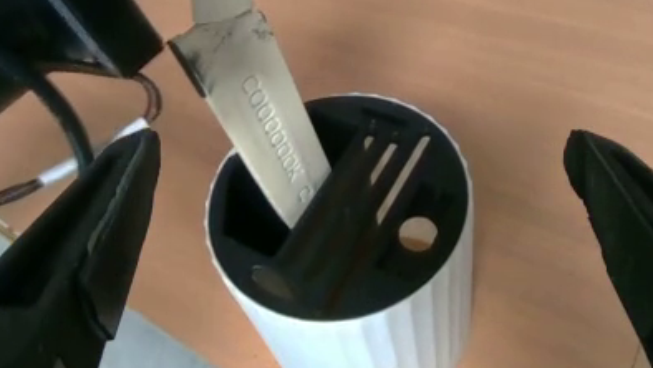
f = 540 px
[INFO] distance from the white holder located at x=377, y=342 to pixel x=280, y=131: 126 mm
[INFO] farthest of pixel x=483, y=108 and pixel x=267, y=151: pixel x=483, y=108
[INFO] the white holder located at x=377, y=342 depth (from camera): 297 mm
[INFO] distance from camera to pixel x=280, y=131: 289 mm
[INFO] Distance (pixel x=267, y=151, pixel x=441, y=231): 105 mm
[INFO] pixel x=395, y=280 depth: 283 mm
